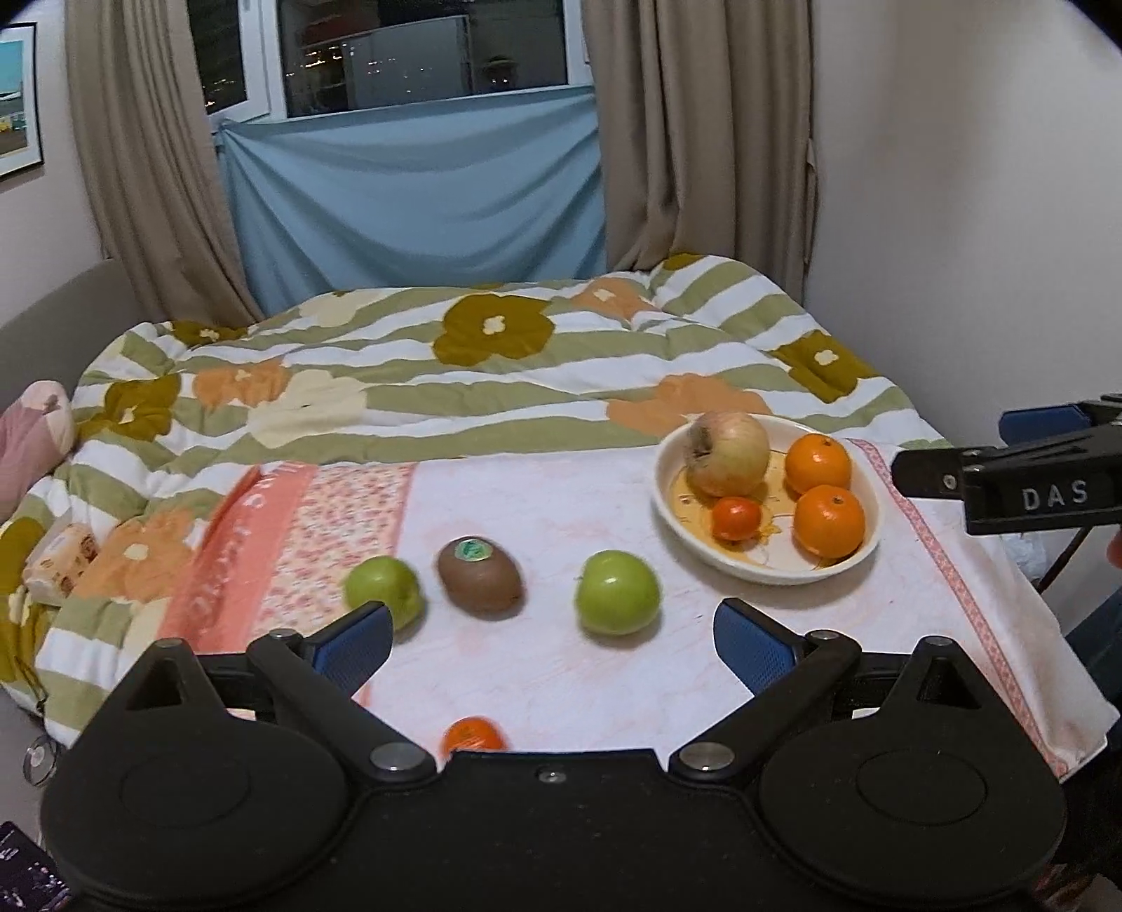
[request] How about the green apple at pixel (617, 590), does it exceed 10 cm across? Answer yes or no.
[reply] No.
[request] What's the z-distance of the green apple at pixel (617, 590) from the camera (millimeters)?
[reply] 315 mm.
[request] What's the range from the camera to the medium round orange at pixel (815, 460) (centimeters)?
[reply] 39.3 cm.
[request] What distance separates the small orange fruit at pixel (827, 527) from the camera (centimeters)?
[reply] 34.5 cm.
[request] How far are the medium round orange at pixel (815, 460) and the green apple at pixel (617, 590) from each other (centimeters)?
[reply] 21.1 cm.
